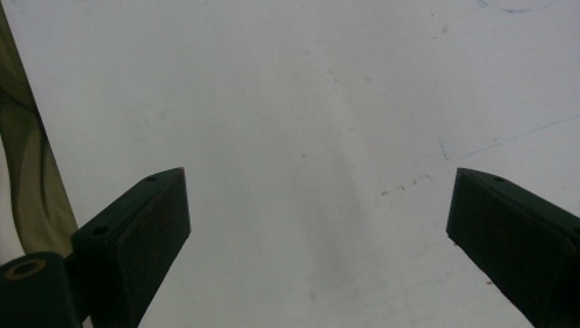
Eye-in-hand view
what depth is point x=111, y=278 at 6.1 cm
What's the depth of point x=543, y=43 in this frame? 18.4 cm
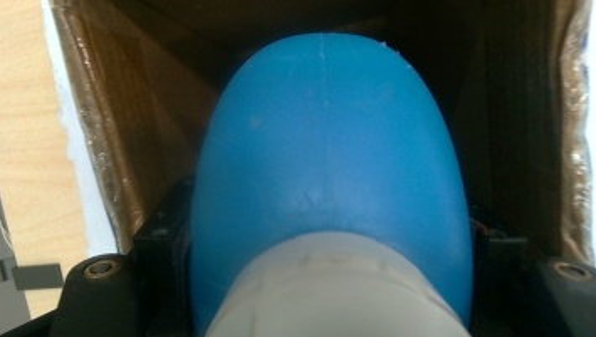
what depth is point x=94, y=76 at 7.7 cm
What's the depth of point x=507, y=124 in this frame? 8.9 cm
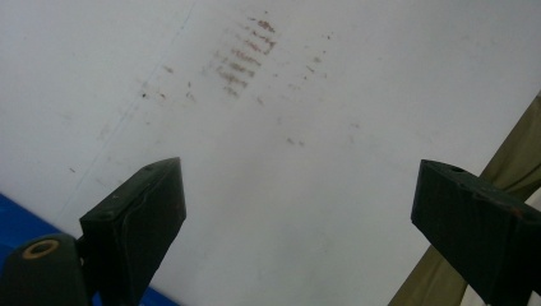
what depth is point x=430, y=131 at 25.2 cm
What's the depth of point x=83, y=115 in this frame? 24.8 cm
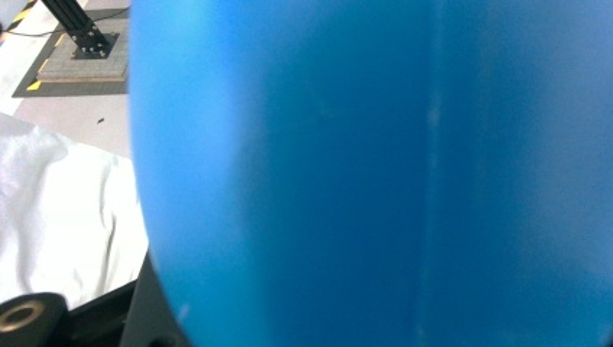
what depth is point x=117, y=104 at 123.5 cm
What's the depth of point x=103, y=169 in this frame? 39.5 cm
